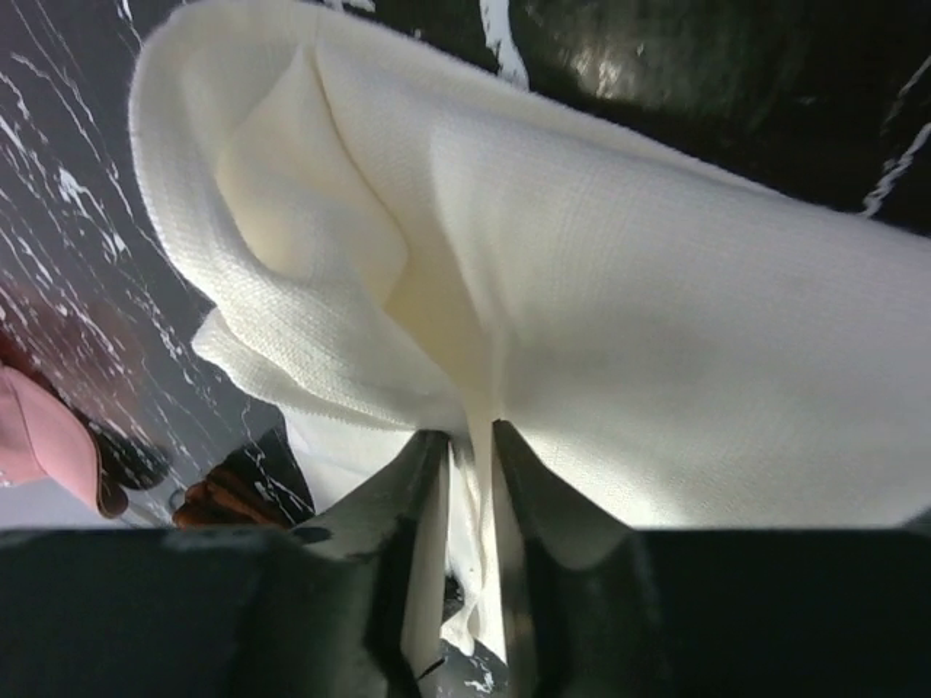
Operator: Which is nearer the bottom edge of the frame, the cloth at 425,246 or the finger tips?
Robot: The finger tips.
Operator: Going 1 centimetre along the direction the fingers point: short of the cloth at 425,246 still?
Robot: Yep.
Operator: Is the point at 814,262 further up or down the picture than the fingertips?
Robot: Up.
